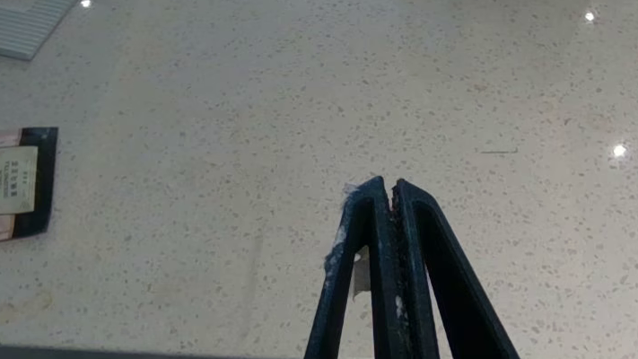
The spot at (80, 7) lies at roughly 50.5 cm from the camera.
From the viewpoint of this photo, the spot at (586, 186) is 38.1 cm away.
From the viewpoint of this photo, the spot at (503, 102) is 42.6 cm away.
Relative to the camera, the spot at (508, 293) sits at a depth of 34.1 cm.
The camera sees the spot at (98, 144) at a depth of 42.1 cm.
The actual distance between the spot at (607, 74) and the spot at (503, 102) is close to 8.7 cm.
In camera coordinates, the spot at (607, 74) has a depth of 43.7 cm.
